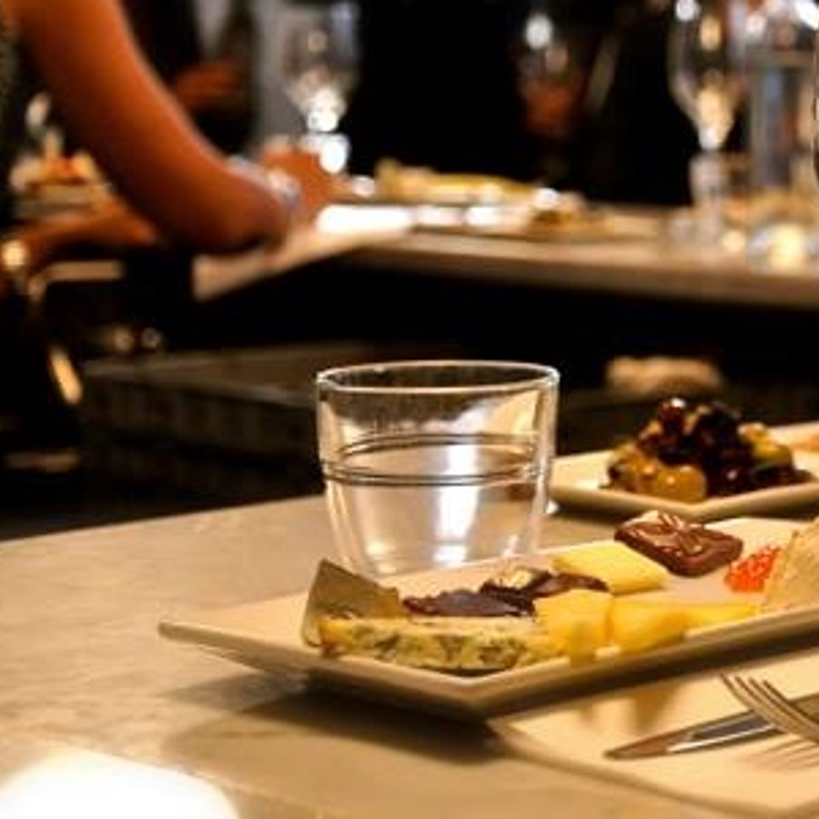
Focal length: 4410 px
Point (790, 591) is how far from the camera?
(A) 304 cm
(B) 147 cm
B
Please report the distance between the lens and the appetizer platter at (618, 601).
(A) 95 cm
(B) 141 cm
B
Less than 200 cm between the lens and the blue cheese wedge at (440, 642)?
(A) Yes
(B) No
A
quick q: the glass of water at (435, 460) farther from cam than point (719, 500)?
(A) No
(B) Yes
A
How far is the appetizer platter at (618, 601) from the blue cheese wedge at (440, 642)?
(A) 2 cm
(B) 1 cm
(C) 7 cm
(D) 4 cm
C
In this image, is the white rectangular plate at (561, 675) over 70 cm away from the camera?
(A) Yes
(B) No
A
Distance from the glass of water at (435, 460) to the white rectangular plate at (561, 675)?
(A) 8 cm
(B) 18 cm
B
